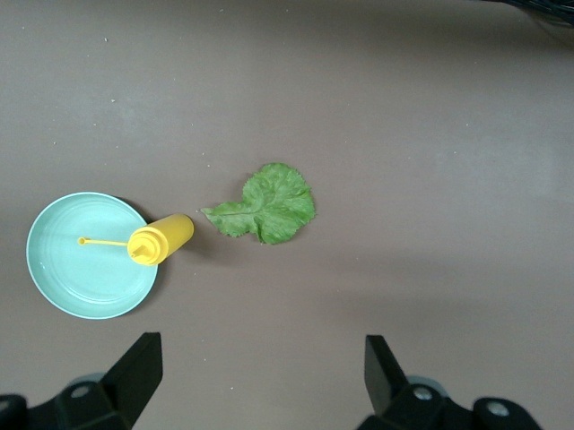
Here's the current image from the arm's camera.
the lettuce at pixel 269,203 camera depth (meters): 0.538
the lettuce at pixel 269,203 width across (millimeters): 147
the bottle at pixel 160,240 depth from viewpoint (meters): 0.424
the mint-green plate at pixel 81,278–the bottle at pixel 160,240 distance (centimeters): 22.6
